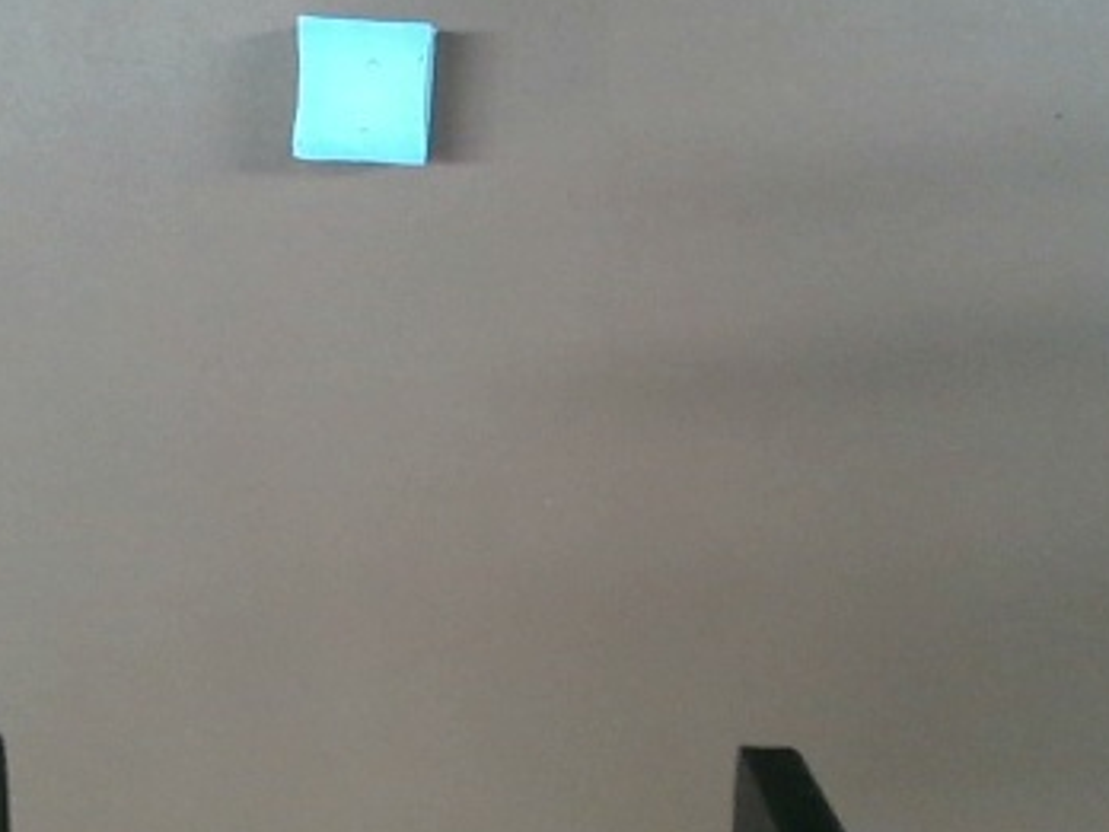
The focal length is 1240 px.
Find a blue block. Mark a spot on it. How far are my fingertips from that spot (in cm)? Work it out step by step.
Where the fingertips would meet: at (372, 818), depth ≈ 16.4 cm
Blue block: at (364, 68), depth ≈ 54.9 cm
Ahead = object depth − fingertip depth = 54.9 − 16.4 = 38.5 cm
Right of the fingertips ≈ -2.7 cm
Down from the fingertips ≈ -18.8 cm
Total distance = √(ahead² + right² + down²) = √(38.5² + (-2.7)² + (-18.8)²) = 42.9 cm
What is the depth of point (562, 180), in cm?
60.4
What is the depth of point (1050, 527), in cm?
63.7
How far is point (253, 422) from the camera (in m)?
0.628
